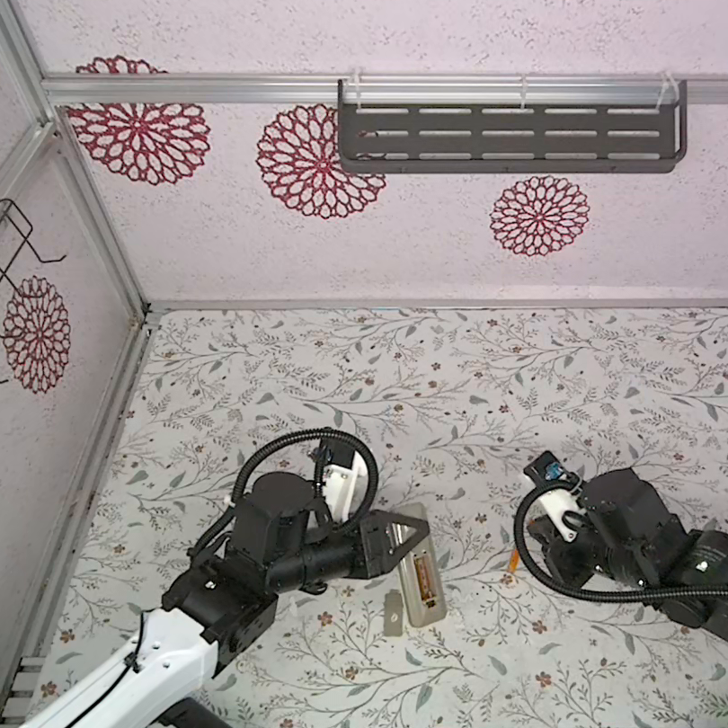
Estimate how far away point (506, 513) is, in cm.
97.4
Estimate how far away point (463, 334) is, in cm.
119.1
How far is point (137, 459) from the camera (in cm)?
102.9
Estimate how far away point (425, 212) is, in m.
1.138
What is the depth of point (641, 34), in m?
0.909
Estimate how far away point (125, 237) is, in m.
1.157
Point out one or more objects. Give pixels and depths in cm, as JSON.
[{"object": "white remote control", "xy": [425, 598], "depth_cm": 73.8}]
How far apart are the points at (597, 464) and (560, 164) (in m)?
0.449
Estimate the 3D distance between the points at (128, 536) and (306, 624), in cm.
29.3
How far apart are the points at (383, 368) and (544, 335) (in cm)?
29.5
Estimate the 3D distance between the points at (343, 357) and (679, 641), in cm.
66.8
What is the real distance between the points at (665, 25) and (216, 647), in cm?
91.7
